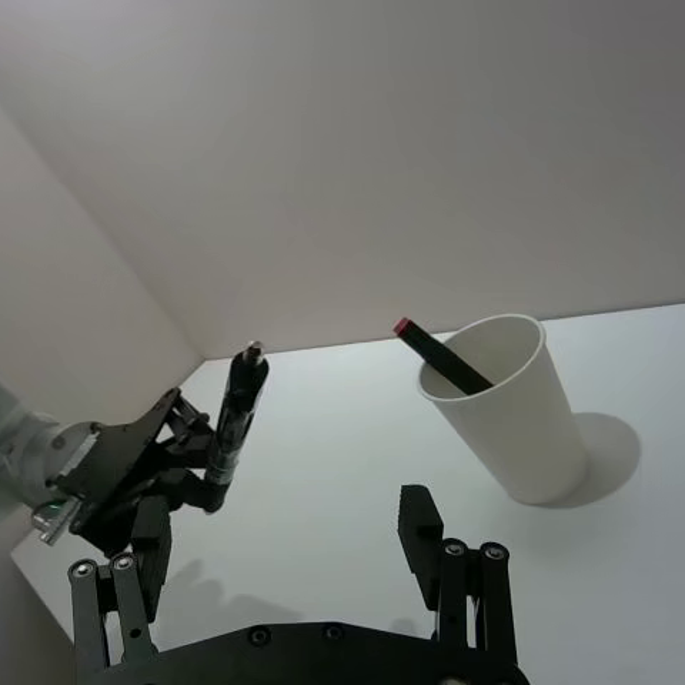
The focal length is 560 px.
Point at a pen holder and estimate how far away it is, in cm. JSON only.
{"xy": [517, 424], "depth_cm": 34.3}
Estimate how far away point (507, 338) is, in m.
0.388
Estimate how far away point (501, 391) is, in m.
0.330
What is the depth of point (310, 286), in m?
0.745
